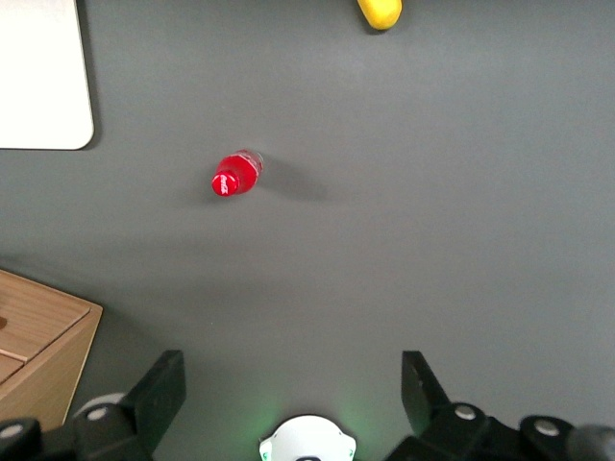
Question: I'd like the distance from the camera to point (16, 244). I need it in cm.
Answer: 60.6 cm

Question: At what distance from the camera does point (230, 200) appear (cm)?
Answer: 60.1 cm

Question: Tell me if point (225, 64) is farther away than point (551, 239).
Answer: no

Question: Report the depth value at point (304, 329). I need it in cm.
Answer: 67.5 cm

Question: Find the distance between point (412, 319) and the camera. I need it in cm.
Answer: 67.9 cm

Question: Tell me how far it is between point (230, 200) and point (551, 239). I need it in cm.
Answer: 55.9 cm

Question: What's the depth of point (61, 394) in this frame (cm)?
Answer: 61.0 cm

